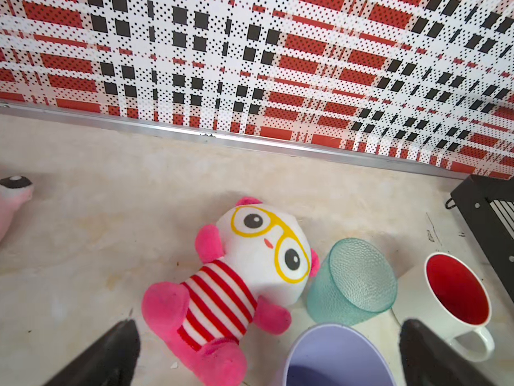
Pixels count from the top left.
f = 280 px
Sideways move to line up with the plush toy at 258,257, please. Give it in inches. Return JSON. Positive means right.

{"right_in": -0.3}

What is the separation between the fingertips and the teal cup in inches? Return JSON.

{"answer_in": 8.1}

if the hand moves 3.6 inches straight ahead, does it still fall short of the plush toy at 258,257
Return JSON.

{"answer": true}

